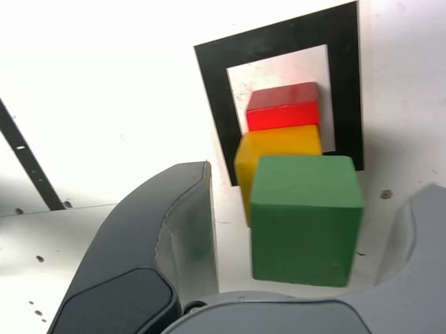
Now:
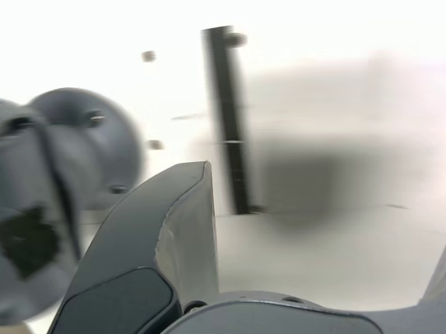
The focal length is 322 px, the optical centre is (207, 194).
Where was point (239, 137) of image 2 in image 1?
[25, 143]
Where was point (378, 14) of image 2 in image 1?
[73, 25]
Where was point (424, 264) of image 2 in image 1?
[228, 252]
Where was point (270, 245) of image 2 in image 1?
[93, 236]
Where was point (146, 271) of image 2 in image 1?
on the gripper
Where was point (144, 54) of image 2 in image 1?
out of view
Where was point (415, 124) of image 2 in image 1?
[152, 120]
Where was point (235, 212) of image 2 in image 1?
[53, 208]
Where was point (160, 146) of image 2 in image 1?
out of view
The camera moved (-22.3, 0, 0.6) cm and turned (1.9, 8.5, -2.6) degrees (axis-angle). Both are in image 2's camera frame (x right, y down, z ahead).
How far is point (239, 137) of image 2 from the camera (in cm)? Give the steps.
Match in image 1: (25, 143)
Lens distortion: small
With the camera's turn undone = (25, 143) rotated by (-1.9, -8.5, 2.6) degrees = (-40, 139)
Shift in x = -40 − 239 = -279 px
Pixels from centre = -40 − 207 = -247 px
Depth = (focal length × move right − pixels from centre × move ahead) ÷ shift = (322 × (-22.3) − (-247) × 0.6) ÷ (-279) = (-7180.6 − (-148.2)) ÷ (-279) = -7032.4 ÷ (-279) = 25.2 cm
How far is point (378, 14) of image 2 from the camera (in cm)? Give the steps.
Match in image 1: (73, 25)
Lens distortion: small
With the camera's turn undone = (73, 25) rotated by (-1.9, -8.5, 2.6) degrees = (24, 19)
Shift in x = 24 − 378 = -354 px
Pixels from centre = 24 − 207 = -183 px
Depth = (focal length × move right − pixels from centre × move ahead) ÷ shift = (322 × (-22.3) − (-183) × 0.6) ÷ (-354) = (-7180.6 − (-109.8)) ÷ (-354) = -7070.8 ÷ (-354) = 20.0 cm
